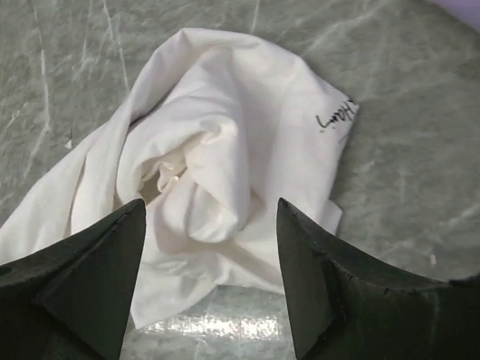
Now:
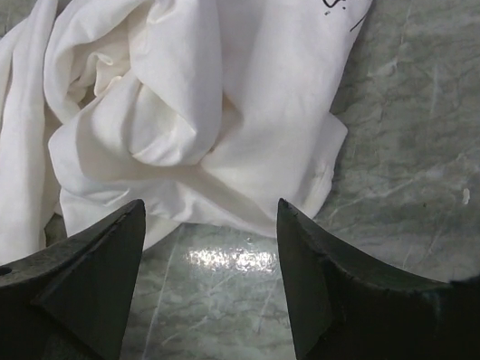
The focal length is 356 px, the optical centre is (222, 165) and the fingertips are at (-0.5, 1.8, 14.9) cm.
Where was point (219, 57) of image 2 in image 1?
[249, 165]
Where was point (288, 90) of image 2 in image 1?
[297, 185]
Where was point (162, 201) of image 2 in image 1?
[207, 268]
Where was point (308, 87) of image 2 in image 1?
[312, 183]
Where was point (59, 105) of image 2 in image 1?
[130, 196]
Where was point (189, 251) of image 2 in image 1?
[222, 309]
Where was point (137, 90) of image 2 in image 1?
[194, 189]
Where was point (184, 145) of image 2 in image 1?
[228, 227]
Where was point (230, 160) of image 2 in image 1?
[256, 236]
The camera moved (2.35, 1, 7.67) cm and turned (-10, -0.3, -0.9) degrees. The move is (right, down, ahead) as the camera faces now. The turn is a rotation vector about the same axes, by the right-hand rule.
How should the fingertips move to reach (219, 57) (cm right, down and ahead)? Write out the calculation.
In image 1: (249, 165)
Lens distortion: small
Without the rotation = (249, 165) rotated by (10, 0.3, 0.9) degrees = (252, 103)
Parallax in y = 103 - 57 = 46 px
Pixels from centre = 103 - 165 = -62 px
Depth = (focal length · move down - pixels from centre · move ahead) / parallax = (356 · 1 - (-62) · 7.67) / 46 = (356 - (-475.54)) / 46 = 831.54 / 46 = 18.1 cm
Right of the camera = (x - centre x) · depth / focal length = (219 - 222) · 18.1 / 356 = -0.2 cm
Down from the camera = (y - centre y) · depth / focal length = (57 - 165) · 18.1 / 356 = -5.5 cm
From the fingertips = (right, down, depth) - fingertips = (-0.2, -5.5, 18.1) - (-0.5, 1.8, 14.9) = (0.3, -7.3, 3.2) cm
Between the fingers? no
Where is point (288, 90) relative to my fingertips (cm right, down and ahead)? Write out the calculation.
In image 1: (297, 185)
Lens distortion: small
Without the rotation = (297, 185) rotated by (10, 0.3, 0.9) degrees = (300, 124)
Parallax in y = 124 - 90 = 34 px
Pixels from centre = 124 - 165 = -41 px
Depth = (focal length · move down - pixels from centre · move ahead) / parallax = (356 · 1 - (-41) · 7.67) / 34 = (356 - (-314.47)) / 34 = 670.47 / 34 = 19.7 cm
Right of the camera = (x - centre x) · depth / focal length = (288 - 222) · 19.7 / 356 = 3.7 cm
Down from the camera = (y - centre y) · depth / focal length = (90 - 165) · 19.7 / 356 = -4.2 cm
From the fingertips = (right, down, depth) - fingertips = (3.7, -4.2, 19.7) - (-0.5, 1.8, 14.9) = (4.2, -6.0, 4.8) cm
Between the fingers? no
